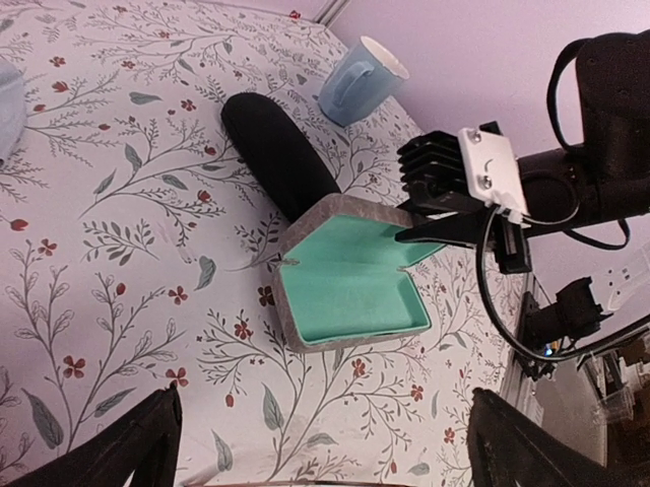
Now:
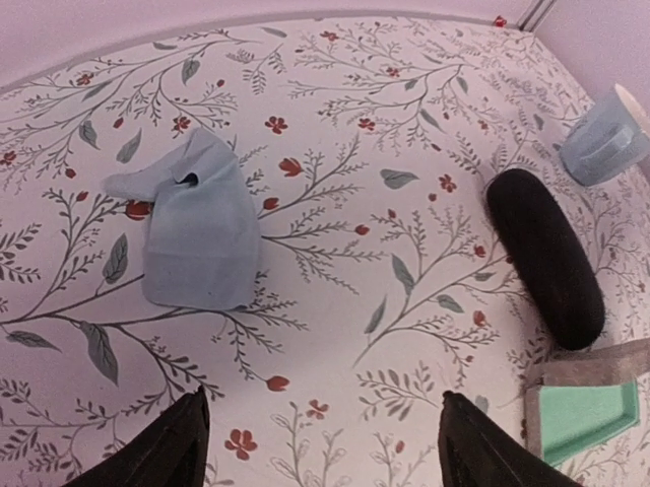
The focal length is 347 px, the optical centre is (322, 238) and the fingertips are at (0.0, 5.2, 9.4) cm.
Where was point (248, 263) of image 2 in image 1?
[10, 137]
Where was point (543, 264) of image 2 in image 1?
[265, 152]
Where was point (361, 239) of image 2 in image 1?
[102, 133]
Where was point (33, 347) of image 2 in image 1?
out of view
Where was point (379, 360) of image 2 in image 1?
[103, 214]
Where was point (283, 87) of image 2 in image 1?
[71, 39]
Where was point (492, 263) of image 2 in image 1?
[221, 160]
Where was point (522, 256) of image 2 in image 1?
[248, 151]
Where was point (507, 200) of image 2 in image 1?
[235, 110]
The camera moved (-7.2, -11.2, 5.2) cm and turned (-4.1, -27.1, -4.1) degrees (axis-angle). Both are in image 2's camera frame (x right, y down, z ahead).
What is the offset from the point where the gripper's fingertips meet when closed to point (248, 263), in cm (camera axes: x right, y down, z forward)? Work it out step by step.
Same point in image 1: (10, 137)
Lens distortion: too large to triangulate
Depth: about 19.7 cm
Right of the camera = (x - centre x) * depth / focal length = (248 - 322) * 19.7 / 347 = -4.2 cm
Down from the camera = (y - centre y) * depth / focal length = (263 - 238) * 19.7 / 347 = 1.4 cm
Offset = (right, down, depth) - fingertips = (-4.2, 1.4, 19.7) - (0.0, 5.2, 9.4) = (-4.2, -3.8, 10.3) cm
Between the fingers? no
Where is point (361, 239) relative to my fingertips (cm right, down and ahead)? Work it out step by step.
Same point in image 1: (102, 133)
Lens distortion: too large to triangulate
Depth: about 22.4 cm
Right of the camera = (x - centre x) * depth / focal length = (361 - 322) * 22.4 / 347 = 2.5 cm
Down from the camera = (y - centre y) * depth / focal length = (239 - 238) * 22.4 / 347 = 0.1 cm
Offset = (right, down, depth) - fingertips = (2.5, 0.1, 22.4) - (0.0, 5.2, 9.4) = (2.5, -5.1, 13.0) cm
Between the fingers? no
